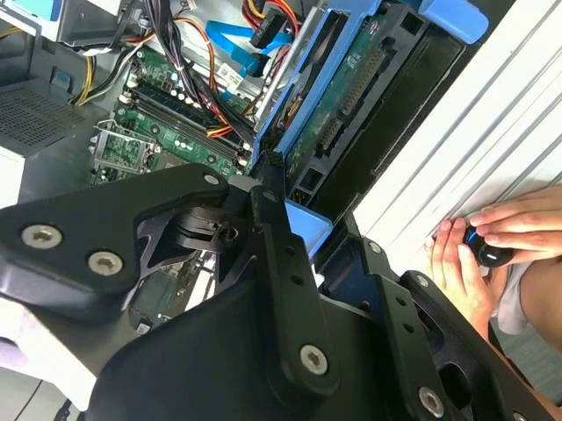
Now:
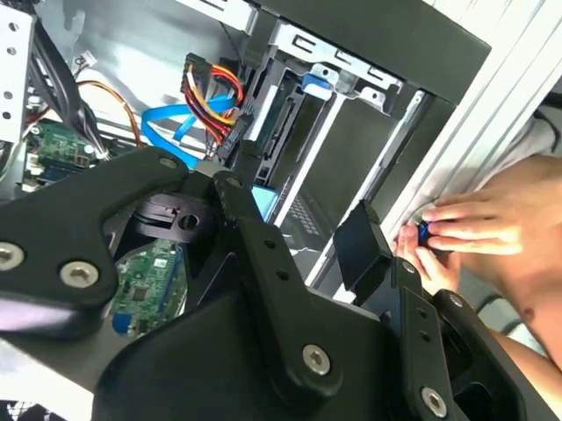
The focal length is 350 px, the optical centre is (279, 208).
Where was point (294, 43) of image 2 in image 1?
out of view
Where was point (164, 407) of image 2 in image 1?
on the gripper
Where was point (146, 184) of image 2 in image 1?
on the gripper
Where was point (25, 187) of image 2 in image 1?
[121, 98]
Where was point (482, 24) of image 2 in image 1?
out of view
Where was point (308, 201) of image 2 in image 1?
hidden
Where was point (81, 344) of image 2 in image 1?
on the gripper
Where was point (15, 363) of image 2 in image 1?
on the gripper
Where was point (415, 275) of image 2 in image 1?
on the gripper
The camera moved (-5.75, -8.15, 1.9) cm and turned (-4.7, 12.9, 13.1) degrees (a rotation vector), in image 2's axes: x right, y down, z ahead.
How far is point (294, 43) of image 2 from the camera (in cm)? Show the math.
Match in image 1: out of view, so can't triangulate
Estimated depth ≈ 17.1 cm
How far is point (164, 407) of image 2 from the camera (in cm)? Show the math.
Match in image 1: it moves with the camera, so can't triangulate
Estimated depth ≈ 5.1 cm
